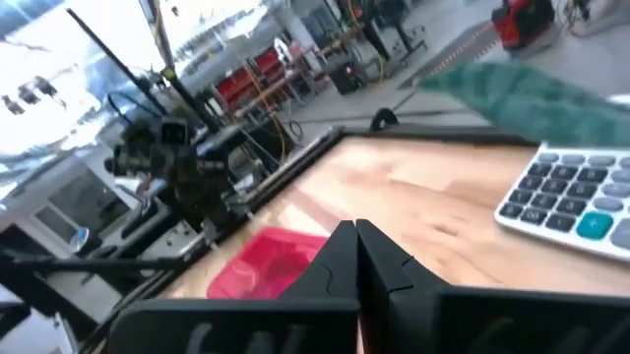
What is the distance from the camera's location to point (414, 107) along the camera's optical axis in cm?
330.4

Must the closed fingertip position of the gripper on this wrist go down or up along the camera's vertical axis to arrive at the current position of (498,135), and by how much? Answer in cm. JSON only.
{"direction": "up", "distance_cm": 7.1}

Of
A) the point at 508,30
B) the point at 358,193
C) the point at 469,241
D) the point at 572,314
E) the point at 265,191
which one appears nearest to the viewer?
the point at 572,314

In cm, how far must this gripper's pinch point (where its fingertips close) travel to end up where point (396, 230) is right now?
30.8

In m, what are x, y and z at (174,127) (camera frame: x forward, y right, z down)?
(0.590, -0.268, -0.089)

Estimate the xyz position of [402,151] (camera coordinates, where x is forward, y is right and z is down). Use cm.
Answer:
(57.3, 15.1, -4.2)

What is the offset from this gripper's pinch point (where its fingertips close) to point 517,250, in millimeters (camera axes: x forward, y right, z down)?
(169, 165, 48)

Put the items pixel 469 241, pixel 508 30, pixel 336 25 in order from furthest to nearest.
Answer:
pixel 336 25
pixel 508 30
pixel 469 241

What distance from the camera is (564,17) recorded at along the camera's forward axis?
2.95 meters

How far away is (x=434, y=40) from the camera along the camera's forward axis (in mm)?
4782

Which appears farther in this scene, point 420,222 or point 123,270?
point 123,270

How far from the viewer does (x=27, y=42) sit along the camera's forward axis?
11.437ft

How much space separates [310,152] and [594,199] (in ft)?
2.18

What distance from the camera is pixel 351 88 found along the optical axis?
509.8cm

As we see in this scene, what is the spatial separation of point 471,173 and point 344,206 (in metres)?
0.20

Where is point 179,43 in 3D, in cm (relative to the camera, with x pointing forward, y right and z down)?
(430.3, -189.6, -179.6)

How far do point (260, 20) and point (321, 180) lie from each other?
4.56 m

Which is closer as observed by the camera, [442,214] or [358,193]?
[442,214]

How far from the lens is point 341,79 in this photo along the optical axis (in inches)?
197.73

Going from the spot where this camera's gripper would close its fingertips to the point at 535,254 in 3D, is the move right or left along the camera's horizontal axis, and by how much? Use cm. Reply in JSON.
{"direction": "right", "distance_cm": 17.3}

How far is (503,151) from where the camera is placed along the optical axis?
40.1cm

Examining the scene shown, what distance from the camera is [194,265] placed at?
2.380 ft

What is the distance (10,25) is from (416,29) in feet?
17.31

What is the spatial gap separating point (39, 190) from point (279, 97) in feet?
11.08

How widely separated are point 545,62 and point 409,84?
1552 mm

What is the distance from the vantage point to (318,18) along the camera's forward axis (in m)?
4.78

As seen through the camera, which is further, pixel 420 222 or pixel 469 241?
pixel 420 222
